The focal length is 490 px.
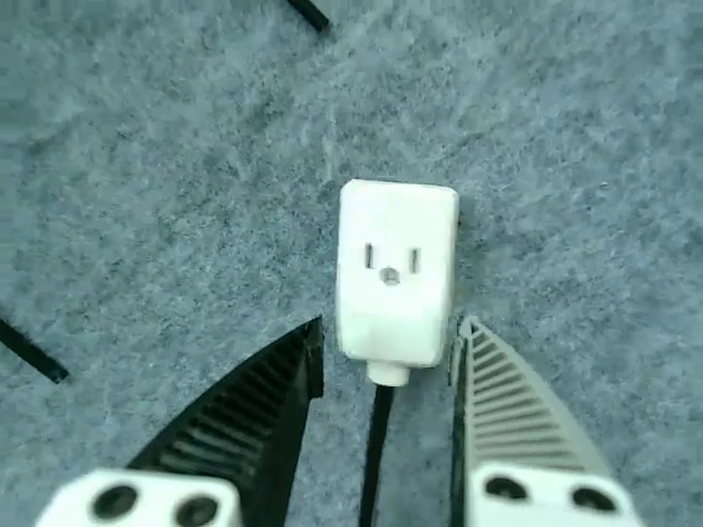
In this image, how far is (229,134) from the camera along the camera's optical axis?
0.480ft

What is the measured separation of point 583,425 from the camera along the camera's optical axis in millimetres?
152

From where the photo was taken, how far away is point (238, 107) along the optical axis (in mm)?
145

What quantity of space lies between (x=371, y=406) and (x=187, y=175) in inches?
3.61

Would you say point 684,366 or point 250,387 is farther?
point 684,366

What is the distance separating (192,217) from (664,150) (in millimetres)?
136

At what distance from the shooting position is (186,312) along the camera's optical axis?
0.519 feet

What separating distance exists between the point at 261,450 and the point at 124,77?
0.384ft

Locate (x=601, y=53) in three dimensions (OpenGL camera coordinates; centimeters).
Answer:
(6.6, 5.6, -13.2)

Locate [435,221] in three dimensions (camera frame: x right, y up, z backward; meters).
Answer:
(0.020, 0.010, -0.119)

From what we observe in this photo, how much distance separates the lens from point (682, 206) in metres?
0.138

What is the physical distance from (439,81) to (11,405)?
0.175 m

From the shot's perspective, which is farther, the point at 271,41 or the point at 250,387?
the point at 271,41

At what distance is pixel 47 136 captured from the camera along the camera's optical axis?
0.498 feet

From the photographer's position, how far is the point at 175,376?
162 millimetres

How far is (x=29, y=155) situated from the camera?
0.503 feet

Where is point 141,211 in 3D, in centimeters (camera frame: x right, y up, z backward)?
(-6.5, 1.6, -15.3)

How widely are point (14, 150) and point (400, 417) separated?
146 mm

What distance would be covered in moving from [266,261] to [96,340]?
0.063 m

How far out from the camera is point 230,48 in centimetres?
14.2
